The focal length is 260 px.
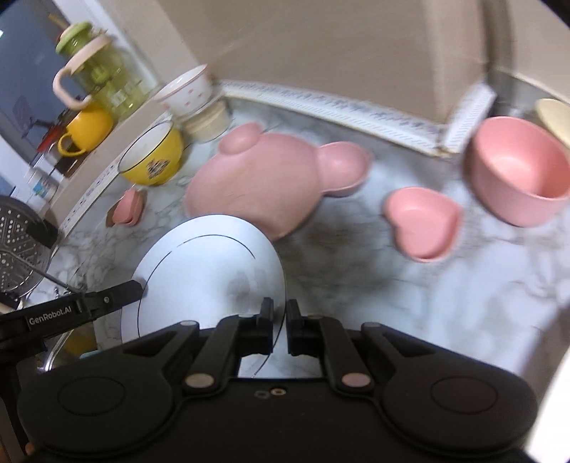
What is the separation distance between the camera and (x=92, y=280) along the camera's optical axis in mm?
398

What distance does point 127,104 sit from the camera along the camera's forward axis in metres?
0.421

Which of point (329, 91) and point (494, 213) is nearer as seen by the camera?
point (494, 213)

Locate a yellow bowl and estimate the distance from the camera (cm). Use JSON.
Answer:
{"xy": [153, 160], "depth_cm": 37.9}

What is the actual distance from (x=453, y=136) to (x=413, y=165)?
0.168 feet

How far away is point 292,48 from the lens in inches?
9.33

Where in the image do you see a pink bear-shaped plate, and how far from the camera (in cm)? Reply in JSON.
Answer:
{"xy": [271, 178], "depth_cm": 33.0}

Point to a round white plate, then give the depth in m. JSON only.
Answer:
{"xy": [207, 281], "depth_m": 0.197}

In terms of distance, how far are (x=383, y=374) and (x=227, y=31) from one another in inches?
16.28

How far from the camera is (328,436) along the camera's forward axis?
40 mm

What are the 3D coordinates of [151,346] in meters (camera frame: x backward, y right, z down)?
(-0.074, -0.041, 0.034)

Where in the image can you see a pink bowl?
[520, 171]

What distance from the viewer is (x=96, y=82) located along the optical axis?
35.6cm

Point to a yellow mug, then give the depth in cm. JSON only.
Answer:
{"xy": [86, 130], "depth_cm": 38.6}

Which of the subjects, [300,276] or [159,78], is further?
[159,78]

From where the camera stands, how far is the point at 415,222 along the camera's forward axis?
0.222 metres

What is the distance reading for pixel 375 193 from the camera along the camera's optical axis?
26.2 cm

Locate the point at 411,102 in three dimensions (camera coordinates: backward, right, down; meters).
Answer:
(-0.185, 0.114, -0.121)

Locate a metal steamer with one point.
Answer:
[18,242]

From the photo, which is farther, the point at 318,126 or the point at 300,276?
the point at 318,126

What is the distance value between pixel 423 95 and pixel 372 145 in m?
0.090

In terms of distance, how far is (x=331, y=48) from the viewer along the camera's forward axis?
7.85 inches

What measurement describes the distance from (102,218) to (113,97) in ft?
0.850
